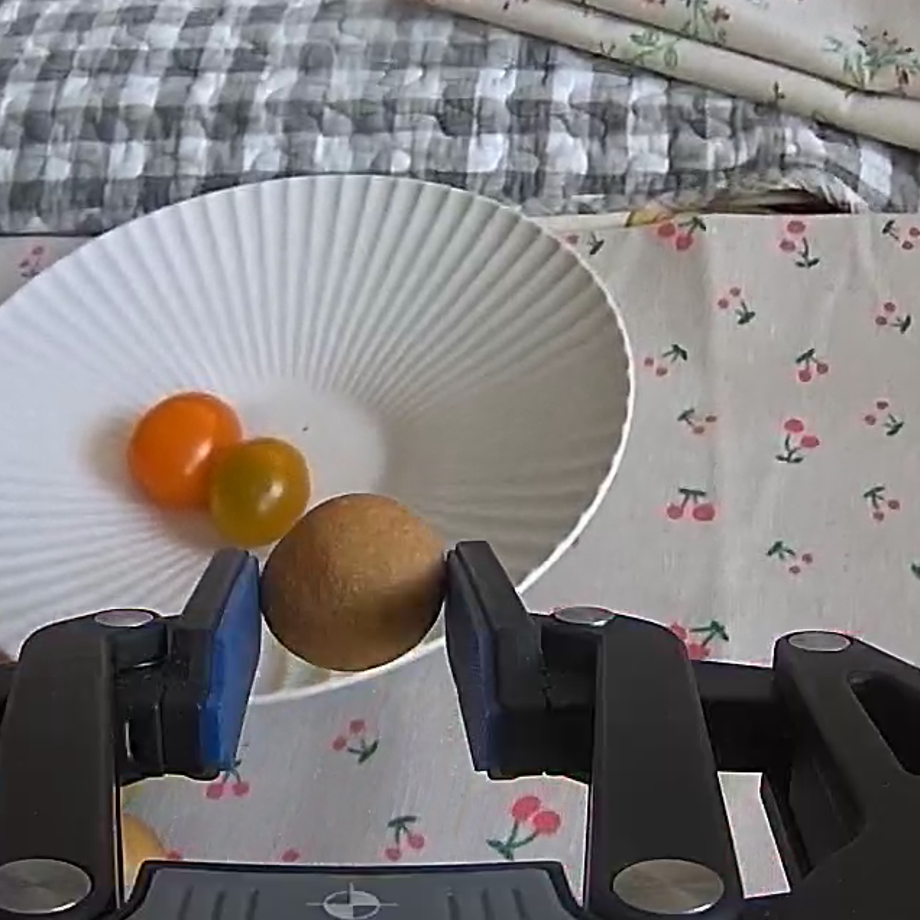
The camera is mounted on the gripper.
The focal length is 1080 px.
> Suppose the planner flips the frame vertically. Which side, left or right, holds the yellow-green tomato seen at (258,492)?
left
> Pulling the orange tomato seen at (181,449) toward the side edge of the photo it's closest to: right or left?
left
